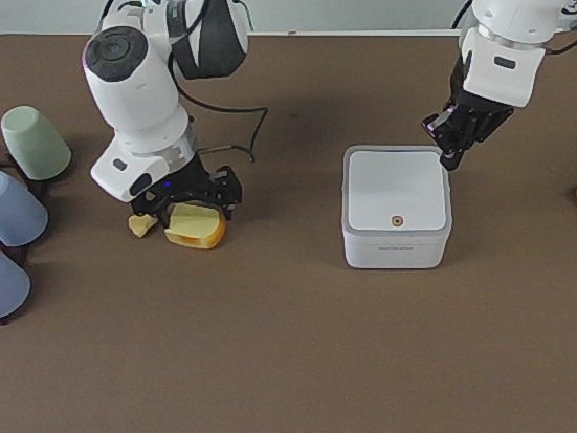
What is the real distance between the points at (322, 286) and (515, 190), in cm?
35.0
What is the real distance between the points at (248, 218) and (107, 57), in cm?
38.2
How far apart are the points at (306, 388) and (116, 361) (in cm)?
25.9
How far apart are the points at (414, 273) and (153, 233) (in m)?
0.400
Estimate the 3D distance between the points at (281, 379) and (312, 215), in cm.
25.6
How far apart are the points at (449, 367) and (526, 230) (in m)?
0.252
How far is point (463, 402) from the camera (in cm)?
84.4
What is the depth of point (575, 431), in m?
0.827
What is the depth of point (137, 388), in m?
0.846
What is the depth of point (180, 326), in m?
0.898
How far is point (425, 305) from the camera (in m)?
0.923
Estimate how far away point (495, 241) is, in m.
0.989
